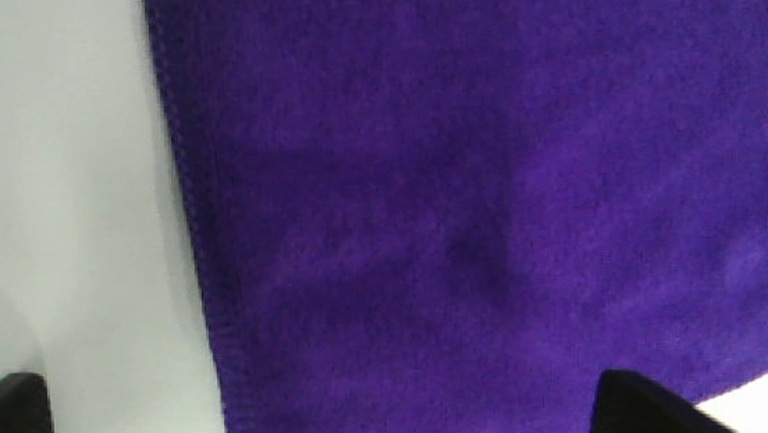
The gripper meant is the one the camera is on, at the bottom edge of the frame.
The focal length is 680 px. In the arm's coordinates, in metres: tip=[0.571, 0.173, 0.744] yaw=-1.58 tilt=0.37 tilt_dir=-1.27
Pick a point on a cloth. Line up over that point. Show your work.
Cloth: pixel (472, 167)
Spot straight below the gripper: (283, 375)
Gap right in the picture ≈ 0.043 m
Gap up in the picture ≈ 0.041 m
Picture right, in the arm's axes = (cos(yaw), sin(yaw)) = (cos(-1.58), sin(-1.58)) = (-0.009, -1.000)
Picture up, in the arm's axes = (-sin(yaw), cos(yaw)) = (1.000, -0.009)
Move = gap right × picture right + gap up × picture up = 0.043 × (-0.009, -1.000) + 0.041 × (1.000, -0.009) = (0.041, -0.043) m
Goal = tip + move = (0.571, 0.173) + (0.041, -0.043) = (0.612, 0.130) m
Distance to move = √(0.041² + (-0.043)²) = 0.059 m
Lined up before moving (within 0.02 m)? 0.059 ≥ 0.02, so no
